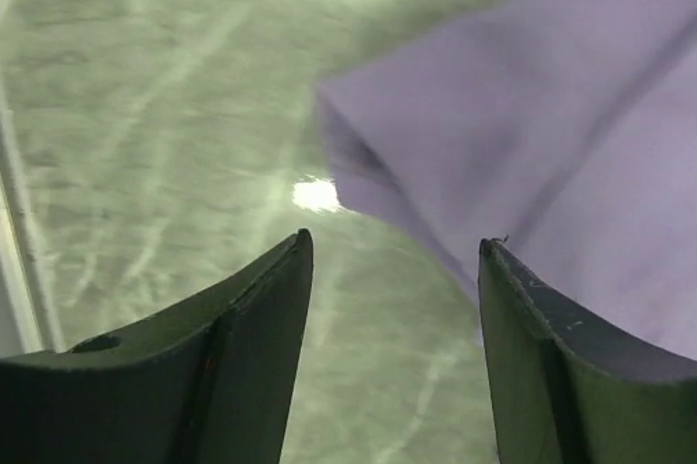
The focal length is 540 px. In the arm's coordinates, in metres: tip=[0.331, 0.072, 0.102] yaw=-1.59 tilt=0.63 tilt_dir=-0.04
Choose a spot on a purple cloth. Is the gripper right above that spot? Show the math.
Purple cloth: pixel (614, 119)
Going straight down, the gripper lands at: (402, 171)
Gap right in the image ≈ 0.091 m
Gap up in the image ≈ 0.024 m
Image right, in the arm's axes = (cos(yaw), sin(yaw)) = (cos(-1.59), sin(-1.59)) = (-0.019, -1.000)
Image up, in the arm's axes = (-sin(yaw), cos(yaw)) = (1.000, -0.019)
Move = gap right × image right + gap up × image up = 0.091 × (-0.019, -1.000) + 0.024 × (1.000, -0.019) = (0.022, -0.091) m
Target = tip + move = (0.331, 0.072) + (0.022, -0.091) = (0.353, -0.019) m
Distance to move = √(0.022² + (-0.091)²) = 0.094 m
Lined up (within 0.02 m)? 0.094 ≥ 0.02, so no
